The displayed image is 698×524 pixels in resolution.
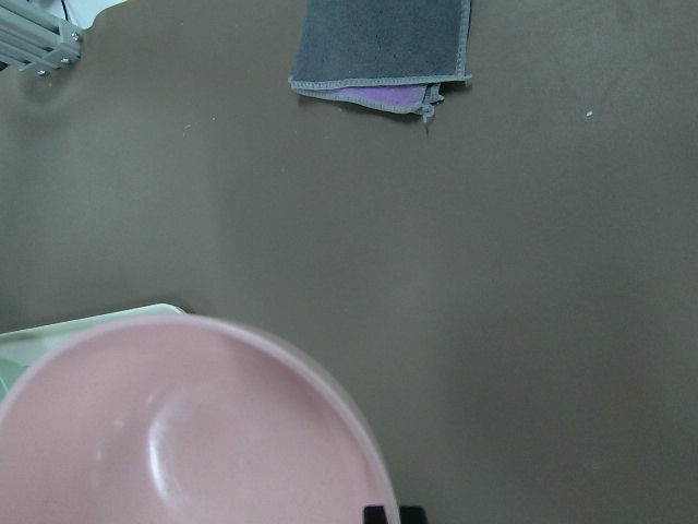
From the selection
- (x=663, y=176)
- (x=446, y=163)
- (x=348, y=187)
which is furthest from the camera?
(x=348, y=187)

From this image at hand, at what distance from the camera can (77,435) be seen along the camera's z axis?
0.190 metres

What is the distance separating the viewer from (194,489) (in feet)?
0.651

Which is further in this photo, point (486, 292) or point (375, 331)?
point (375, 331)

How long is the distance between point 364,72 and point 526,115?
4.68 inches

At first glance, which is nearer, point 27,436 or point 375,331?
point 27,436

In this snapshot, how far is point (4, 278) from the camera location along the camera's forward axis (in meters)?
0.534

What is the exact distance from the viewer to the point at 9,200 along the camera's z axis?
0.536 meters

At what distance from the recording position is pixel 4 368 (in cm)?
45.7

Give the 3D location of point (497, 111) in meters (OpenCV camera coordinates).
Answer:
(0.099, -0.100, 0.338)

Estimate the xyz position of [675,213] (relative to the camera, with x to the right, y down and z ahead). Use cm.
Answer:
(19.1, -2.8, 29.5)

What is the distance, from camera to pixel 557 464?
1.028 feet

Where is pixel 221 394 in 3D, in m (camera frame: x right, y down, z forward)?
(-0.050, 0.053, 0.198)

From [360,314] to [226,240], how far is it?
13.5cm

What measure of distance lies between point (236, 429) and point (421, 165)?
0.752 feet

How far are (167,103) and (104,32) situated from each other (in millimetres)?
115

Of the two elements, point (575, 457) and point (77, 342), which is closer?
point (77, 342)

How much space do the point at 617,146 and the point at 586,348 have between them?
0.411 feet

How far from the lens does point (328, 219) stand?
15.15 inches

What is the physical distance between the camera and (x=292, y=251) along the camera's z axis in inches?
15.57

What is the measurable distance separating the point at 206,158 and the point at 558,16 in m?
0.289

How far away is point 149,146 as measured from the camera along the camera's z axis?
0.460m

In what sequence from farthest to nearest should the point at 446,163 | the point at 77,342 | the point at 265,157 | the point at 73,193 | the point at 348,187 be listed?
the point at 73,193 > the point at 265,157 > the point at 348,187 > the point at 446,163 > the point at 77,342
